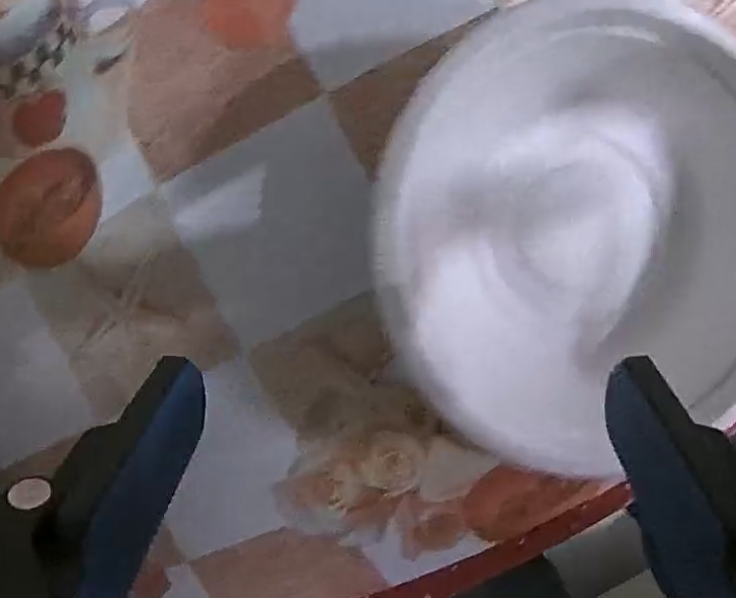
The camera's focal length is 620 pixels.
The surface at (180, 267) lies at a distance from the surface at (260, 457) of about 6.8 centimeters.
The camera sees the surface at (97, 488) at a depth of 7.9 centimeters.
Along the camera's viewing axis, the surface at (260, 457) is 20.5 centimeters out.
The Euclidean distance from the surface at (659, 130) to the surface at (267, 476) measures 16.9 centimeters.
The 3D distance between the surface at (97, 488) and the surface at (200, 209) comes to 12.6 centimeters.
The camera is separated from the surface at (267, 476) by 20.6 centimeters.
